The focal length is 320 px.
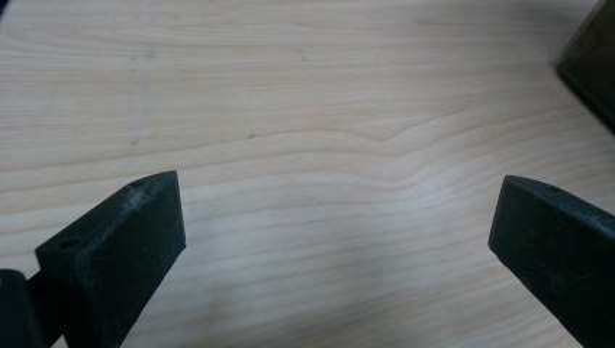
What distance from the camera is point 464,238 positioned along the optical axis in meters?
0.135

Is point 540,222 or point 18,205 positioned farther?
point 18,205

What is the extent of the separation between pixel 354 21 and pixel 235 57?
93 millimetres

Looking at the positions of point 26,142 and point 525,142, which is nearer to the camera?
point 26,142

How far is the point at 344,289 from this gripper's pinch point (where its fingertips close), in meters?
0.038

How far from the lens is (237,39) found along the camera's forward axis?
0.651 ft

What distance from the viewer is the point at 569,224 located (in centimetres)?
6.8

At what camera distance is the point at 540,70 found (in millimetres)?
213

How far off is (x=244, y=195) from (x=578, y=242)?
0.110 meters

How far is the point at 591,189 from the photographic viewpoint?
156 millimetres

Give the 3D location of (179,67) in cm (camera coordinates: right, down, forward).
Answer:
(-7.3, -6.1, 17.9)

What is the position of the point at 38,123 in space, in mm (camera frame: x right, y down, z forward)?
(-127, -24, 148)

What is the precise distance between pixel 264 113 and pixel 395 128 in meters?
0.070

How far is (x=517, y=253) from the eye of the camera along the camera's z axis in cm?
8.1

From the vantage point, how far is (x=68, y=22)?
0.633 feet

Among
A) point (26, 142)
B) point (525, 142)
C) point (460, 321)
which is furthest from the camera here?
point (525, 142)

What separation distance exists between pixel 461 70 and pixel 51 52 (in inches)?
9.72

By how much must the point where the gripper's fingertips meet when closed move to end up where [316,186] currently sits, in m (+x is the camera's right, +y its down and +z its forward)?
(-0.006, -0.001, 0.030)

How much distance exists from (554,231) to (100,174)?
16.0 cm

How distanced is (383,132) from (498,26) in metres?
0.161

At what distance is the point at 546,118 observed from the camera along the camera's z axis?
0.184 m

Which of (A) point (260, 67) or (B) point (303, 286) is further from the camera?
(A) point (260, 67)

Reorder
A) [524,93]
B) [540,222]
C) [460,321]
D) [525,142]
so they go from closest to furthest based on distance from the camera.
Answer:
[540,222] < [460,321] < [525,142] < [524,93]

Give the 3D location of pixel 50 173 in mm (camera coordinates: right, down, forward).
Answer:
(-110, 0, 134)

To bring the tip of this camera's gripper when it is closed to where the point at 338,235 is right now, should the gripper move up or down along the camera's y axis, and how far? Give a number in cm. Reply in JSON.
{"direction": "down", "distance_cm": 1.9}

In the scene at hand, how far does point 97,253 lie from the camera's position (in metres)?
0.059

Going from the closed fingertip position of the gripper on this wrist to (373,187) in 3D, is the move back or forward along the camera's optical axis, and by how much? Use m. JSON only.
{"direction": "forward", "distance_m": 0.033}
